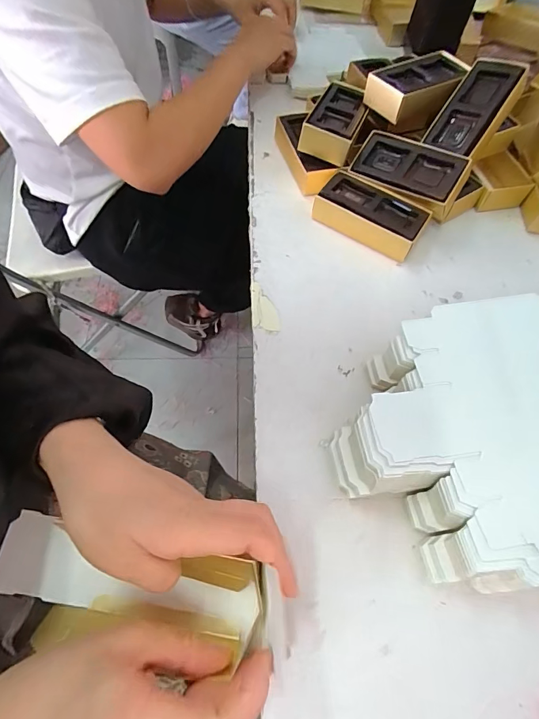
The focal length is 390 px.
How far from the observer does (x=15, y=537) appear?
0.275 metres

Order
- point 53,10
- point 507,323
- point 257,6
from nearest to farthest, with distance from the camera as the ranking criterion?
1. point 507,323
2. point 53,10
3. point 257,6

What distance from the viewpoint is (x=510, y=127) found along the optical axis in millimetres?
449

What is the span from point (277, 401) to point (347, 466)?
0.257 ft

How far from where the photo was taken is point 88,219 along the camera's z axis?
651 millimetres

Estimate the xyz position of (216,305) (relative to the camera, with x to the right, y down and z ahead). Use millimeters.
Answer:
(-139, -142, 1025)

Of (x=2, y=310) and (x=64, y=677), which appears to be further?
(x=2, y=310)

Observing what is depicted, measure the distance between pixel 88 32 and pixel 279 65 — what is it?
1.037ft

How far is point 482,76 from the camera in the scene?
0.423 meters

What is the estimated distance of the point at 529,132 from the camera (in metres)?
0.484

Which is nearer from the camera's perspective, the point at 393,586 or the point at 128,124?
the point at 393,586

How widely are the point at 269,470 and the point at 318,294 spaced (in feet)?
0.571

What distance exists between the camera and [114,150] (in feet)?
1.418

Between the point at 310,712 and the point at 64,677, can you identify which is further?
the point at 310,712

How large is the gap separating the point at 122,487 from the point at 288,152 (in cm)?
44.2

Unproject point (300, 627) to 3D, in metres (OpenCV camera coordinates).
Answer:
(0.020, 0.171, 0.249)

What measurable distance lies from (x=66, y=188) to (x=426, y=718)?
74.4cm

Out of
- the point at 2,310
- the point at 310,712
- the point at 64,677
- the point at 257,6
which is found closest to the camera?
the point at 64,677

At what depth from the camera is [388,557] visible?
0.897 ft

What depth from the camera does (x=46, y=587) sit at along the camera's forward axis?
0.262 metres

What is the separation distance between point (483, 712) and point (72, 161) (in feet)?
2.457

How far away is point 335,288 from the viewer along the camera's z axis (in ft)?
1.252

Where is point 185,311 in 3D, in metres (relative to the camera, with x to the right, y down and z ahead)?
(-0.223, -0.128, 1.041)
